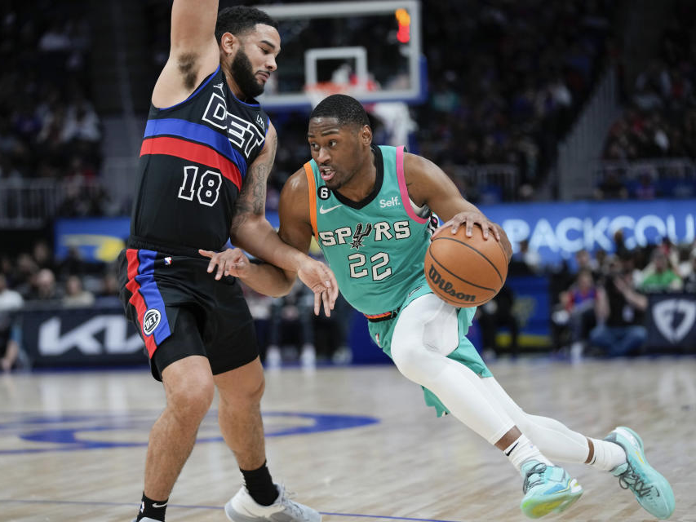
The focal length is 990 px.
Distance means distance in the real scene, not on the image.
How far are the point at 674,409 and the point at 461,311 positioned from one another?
15.2ft

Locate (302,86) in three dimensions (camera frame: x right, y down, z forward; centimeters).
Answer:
(-75, -287, 1617)

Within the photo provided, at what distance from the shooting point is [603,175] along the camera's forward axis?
59.0 ft

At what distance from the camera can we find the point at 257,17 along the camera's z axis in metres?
4.45

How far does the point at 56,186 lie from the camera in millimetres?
19084

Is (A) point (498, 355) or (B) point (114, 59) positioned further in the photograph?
(B) point (114, 59)

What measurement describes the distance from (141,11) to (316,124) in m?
21.3

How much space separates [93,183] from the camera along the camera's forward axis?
754 inches

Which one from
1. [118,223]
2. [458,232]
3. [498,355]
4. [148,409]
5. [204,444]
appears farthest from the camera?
[118,223]

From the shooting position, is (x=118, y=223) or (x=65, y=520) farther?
(x=118, y=223)

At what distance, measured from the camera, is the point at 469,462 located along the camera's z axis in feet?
20.3

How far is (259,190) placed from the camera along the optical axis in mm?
4514

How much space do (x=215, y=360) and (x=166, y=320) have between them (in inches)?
15.9

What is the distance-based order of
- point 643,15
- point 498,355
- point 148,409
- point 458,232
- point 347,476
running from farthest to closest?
point 643,15 → point 498,355 → point 148,409 → point 347,476 → point 458,232

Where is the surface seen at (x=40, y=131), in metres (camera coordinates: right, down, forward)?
(-6.80, -2.86, 21.75)

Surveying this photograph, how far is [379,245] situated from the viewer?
4462 mm

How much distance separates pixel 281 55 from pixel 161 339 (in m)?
12.6

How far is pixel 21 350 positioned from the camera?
15469 mm

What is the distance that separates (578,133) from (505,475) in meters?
15.3

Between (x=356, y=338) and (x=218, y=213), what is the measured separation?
10.8 meters

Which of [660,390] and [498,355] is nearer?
[660,390]

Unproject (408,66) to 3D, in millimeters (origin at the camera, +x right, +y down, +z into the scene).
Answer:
(979, -3157, 15989)

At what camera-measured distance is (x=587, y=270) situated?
1468 cm
